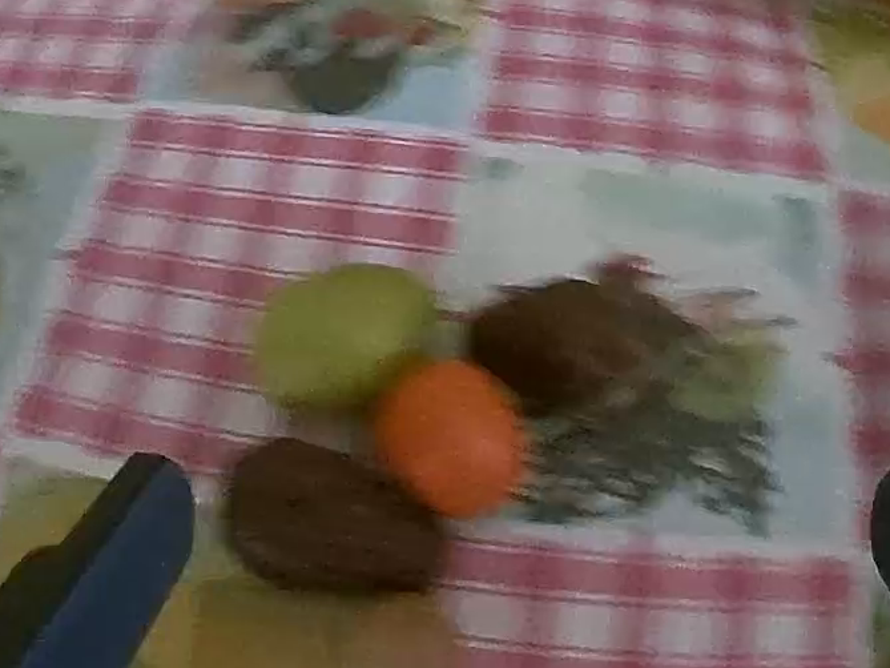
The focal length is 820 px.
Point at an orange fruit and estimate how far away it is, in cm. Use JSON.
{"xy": [447, 427], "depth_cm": 18.3}
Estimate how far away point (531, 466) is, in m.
0.21
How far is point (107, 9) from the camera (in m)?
0.29
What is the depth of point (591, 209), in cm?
25.6
